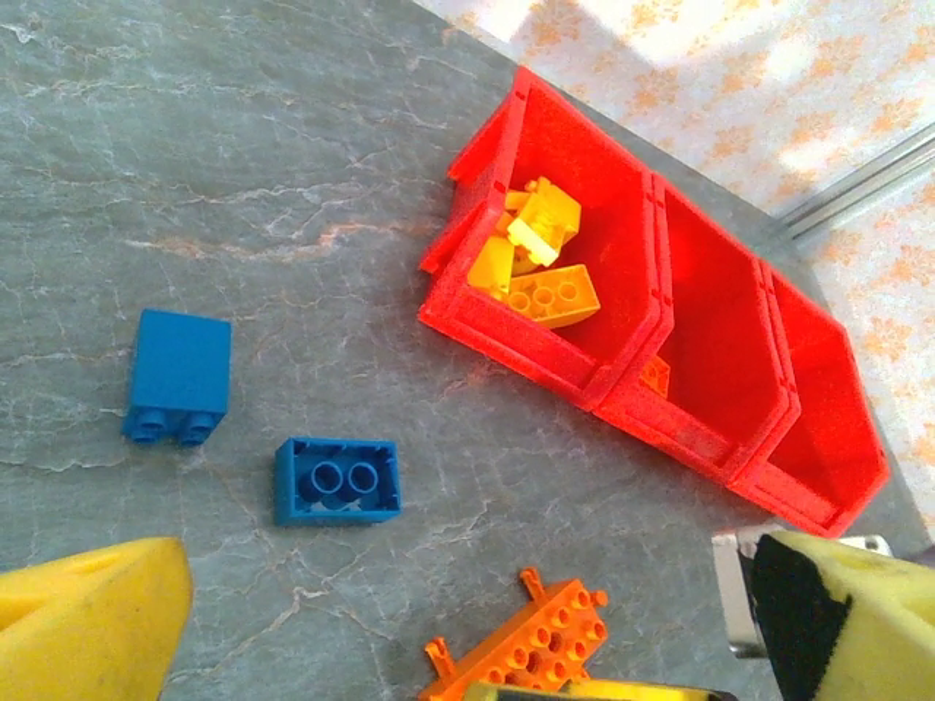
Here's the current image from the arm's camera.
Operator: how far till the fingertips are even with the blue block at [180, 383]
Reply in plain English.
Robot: Along the gripper's pointing direction, the blue block at [180, 383] lies ahead of the fingertips by 11.0cm.
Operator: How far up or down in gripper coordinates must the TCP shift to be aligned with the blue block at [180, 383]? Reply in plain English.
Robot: The gripper's vertical error to the blue block at [180, 383], expressed in its own frame, is 2.8cm down.
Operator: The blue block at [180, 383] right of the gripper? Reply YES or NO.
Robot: NO
